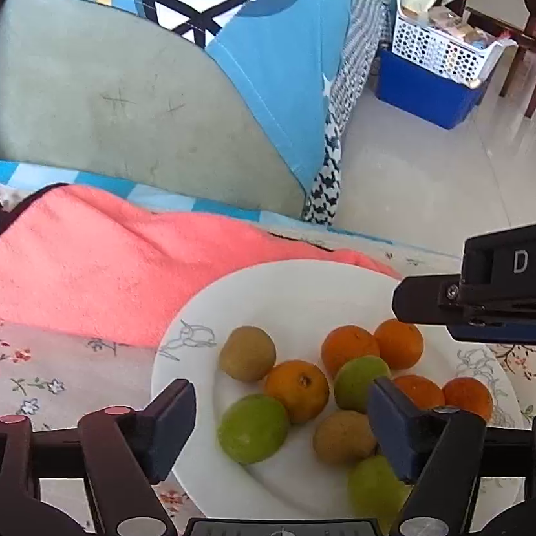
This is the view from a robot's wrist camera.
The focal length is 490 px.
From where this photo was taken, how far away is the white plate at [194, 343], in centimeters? It's about 25.1 cm away.
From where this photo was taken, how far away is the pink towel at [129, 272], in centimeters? It's about 27.1 cm away.
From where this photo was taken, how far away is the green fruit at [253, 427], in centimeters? It's about 20.3 cm away.
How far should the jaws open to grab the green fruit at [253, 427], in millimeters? 34 mm or so.
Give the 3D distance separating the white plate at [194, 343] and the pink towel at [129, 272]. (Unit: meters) I get 0.060 m.
